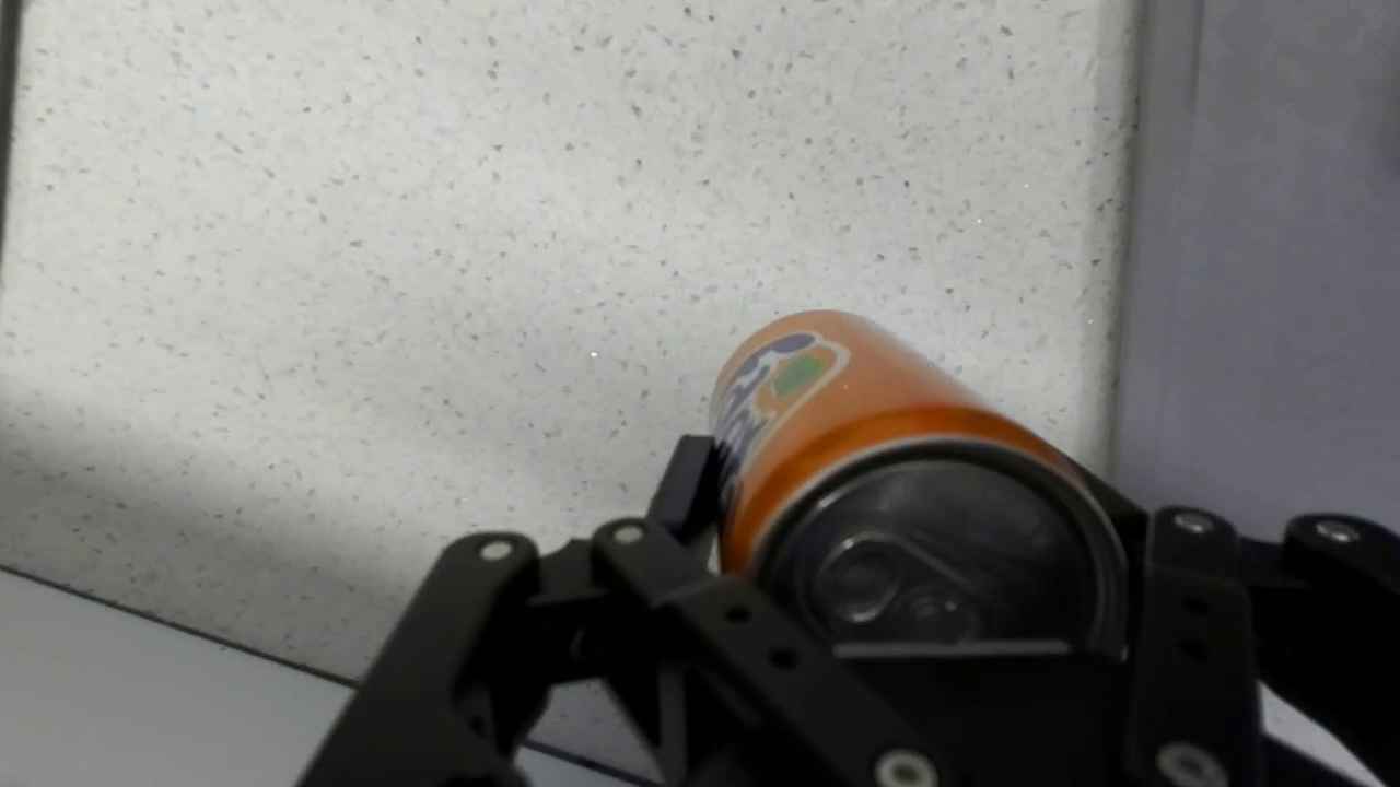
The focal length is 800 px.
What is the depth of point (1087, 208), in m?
0.241
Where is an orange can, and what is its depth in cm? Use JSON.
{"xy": [916, 526], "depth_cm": 12.1}
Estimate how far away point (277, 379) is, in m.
0.272
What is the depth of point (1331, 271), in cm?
24.3
